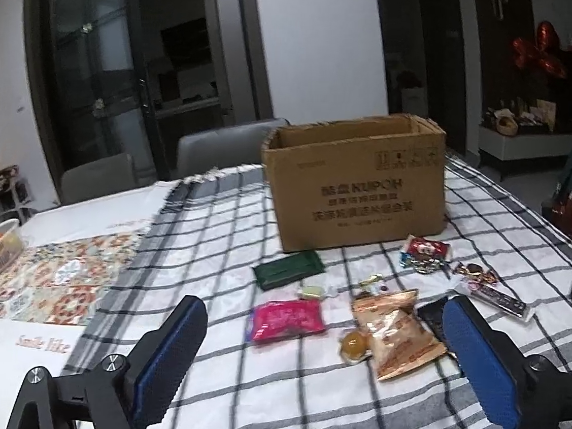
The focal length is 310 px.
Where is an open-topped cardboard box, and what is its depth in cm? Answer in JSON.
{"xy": [359, 192], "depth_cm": 39.8}
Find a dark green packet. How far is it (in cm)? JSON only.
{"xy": [288, 268], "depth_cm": 39.3}
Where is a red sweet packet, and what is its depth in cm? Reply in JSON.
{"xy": [425, 248], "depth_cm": 38.6}
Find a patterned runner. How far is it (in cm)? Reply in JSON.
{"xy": [60, 278], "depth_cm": 43.1}
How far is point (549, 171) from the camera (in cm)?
232.9
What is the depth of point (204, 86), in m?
3.43
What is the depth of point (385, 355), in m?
0.25
